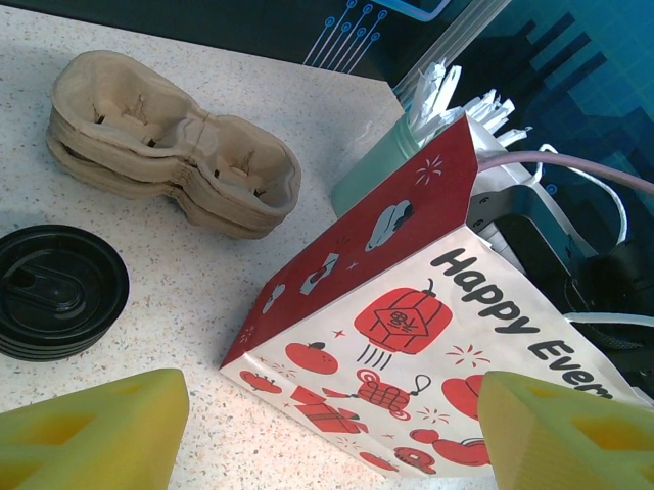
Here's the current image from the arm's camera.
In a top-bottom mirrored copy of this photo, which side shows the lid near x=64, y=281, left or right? left
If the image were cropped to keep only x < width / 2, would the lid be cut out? no
